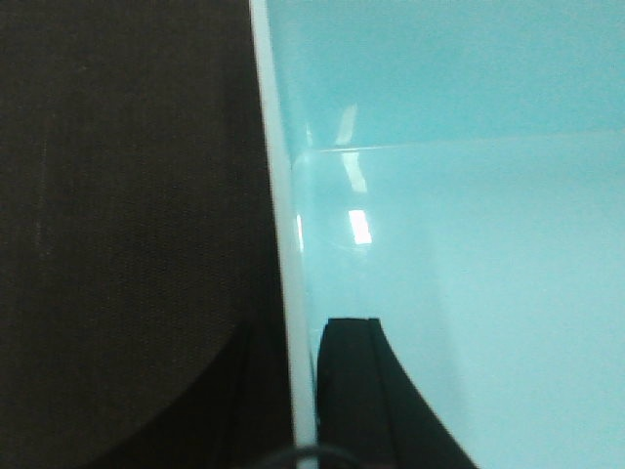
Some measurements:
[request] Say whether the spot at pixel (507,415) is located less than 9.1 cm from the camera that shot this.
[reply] no
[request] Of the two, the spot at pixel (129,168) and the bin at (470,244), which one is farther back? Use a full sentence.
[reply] Looking at the spot at pixel (129,168) and the bin at (470,244), the one further back is the spot at pixel (129,168).
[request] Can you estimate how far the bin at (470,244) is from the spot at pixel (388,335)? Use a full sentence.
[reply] The straight-line distance between the spot at pixel (388,335) and the bin at (470,244) is 5.3 cm.
